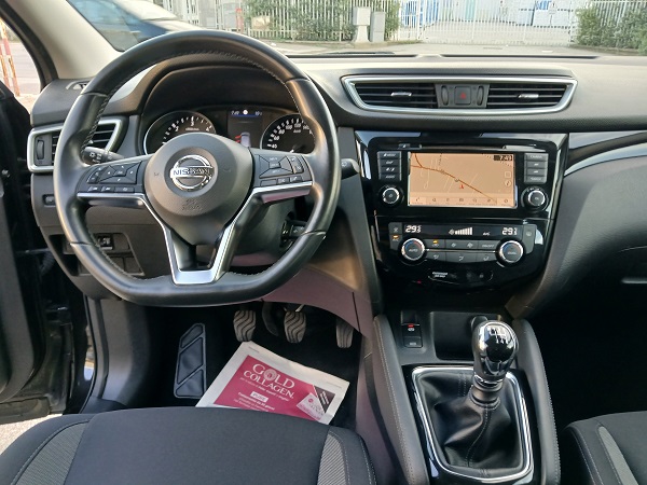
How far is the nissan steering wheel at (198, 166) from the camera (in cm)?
66.6
